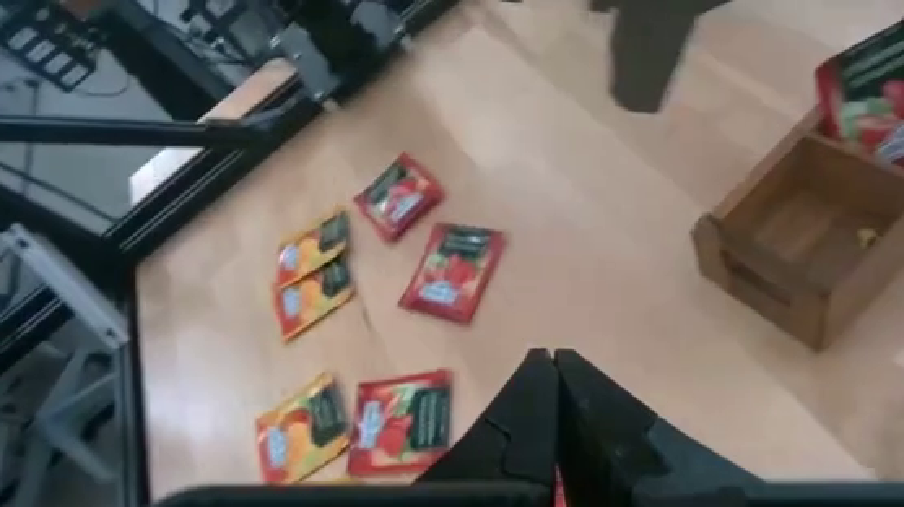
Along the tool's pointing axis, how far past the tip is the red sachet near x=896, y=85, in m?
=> 0.188 m.
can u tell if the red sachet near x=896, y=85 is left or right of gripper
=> Right.
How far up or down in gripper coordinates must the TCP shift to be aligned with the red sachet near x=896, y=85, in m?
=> Up: 0.060 m.
